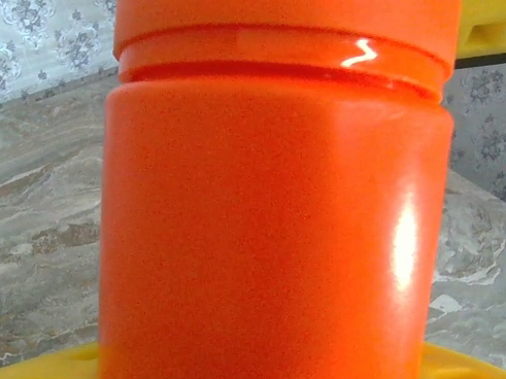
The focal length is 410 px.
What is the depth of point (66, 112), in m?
0.49
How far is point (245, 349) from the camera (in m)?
0.05
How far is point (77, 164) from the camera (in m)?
0.44
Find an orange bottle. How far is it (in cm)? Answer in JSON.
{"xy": [278, 130], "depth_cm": 4.7}
